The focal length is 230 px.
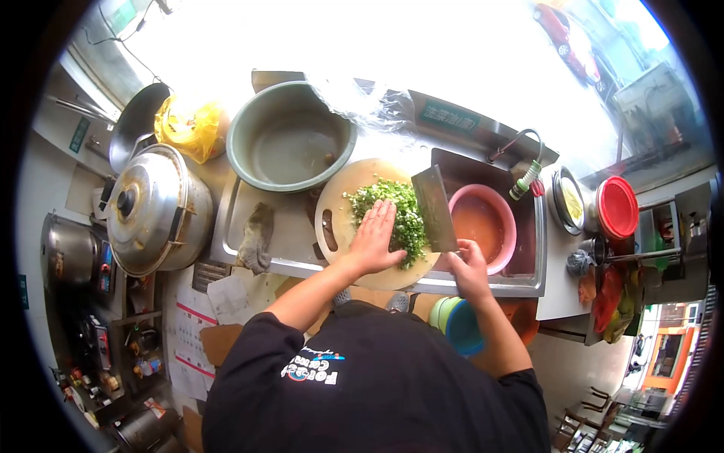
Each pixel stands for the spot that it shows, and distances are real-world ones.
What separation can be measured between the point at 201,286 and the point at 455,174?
2129 mm

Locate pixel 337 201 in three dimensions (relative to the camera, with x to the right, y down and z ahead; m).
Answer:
(-0.086, -0.083, 0.617)

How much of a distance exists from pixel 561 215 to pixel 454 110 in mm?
614

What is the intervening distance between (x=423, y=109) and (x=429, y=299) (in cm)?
117.9

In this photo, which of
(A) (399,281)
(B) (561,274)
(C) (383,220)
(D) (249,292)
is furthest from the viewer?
(D) (249,292)

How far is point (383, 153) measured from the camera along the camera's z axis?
698 mm

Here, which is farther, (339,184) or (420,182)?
(339,184)

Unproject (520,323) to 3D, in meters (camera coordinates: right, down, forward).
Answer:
(0.902, 0.541, 1.106)

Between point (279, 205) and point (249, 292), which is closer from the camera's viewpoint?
point (279, 205)

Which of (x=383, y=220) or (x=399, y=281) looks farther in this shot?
(x=399, y=281)

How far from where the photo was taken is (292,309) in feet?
1.156

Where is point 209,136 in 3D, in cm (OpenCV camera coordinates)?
(-42.0, -25.2, 47.0)

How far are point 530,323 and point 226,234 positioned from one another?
157.0 centimetres

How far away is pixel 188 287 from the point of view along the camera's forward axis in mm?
1202

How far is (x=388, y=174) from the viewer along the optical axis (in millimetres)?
655

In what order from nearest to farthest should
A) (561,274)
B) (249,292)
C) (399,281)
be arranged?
(399,281), (561,274), (249,292)

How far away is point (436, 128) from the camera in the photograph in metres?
0.712

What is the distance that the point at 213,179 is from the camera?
64.5cm

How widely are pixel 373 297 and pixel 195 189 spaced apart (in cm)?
111.0

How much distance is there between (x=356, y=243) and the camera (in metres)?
0.483

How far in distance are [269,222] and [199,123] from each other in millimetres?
337

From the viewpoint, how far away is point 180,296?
3.868 feet

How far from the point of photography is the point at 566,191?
72.6 cm
